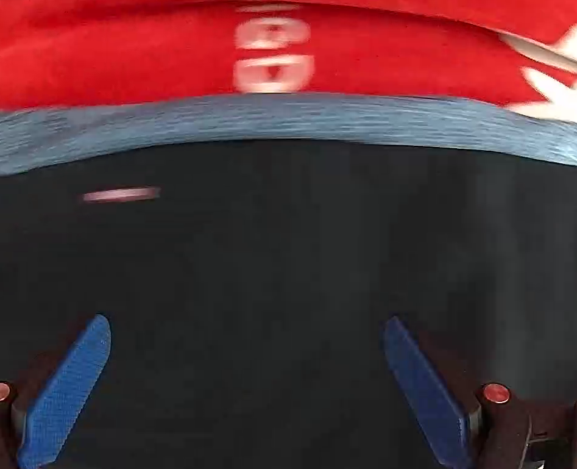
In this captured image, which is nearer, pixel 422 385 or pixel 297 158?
pixel 422 385

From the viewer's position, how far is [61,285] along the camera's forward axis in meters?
0.170

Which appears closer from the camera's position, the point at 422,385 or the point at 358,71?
the point at 422,385

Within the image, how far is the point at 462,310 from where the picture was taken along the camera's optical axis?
0.188 metres

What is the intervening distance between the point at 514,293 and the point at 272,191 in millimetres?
157

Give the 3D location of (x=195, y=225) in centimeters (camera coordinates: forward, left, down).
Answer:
(18.3, 4.6, -0.4)

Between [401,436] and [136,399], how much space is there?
0.453ft

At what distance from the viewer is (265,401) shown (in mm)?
172

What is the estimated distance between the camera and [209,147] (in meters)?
0.190

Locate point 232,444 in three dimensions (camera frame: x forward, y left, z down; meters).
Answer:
(0.167, 0.025, 0.106)

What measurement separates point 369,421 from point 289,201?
4.77 inches

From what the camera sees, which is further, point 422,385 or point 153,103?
point 153,103

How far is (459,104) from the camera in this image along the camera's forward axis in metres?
0.206

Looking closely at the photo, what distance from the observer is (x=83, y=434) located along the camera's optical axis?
160 mm

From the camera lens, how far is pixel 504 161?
212mm

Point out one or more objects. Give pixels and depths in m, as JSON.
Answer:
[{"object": "blue-grey speckled waistband", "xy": [293, 118], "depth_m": 0.195}]

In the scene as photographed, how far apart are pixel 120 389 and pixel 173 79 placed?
0.170 metres

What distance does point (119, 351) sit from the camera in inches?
6.70
